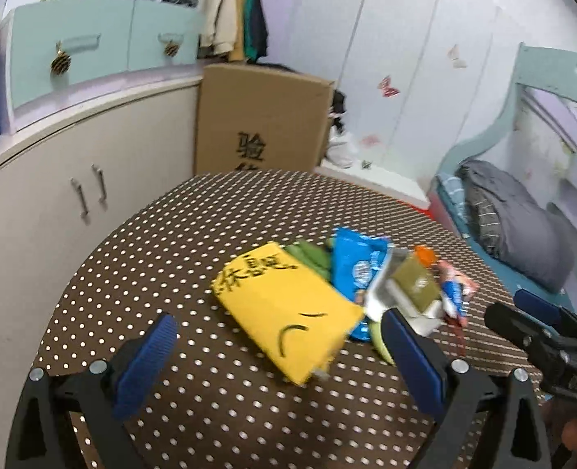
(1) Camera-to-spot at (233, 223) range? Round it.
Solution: Close to 27 cm.
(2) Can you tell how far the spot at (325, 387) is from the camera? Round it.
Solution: Roughly 15 cm.
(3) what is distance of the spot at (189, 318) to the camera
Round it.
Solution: 17 cm, roughly.
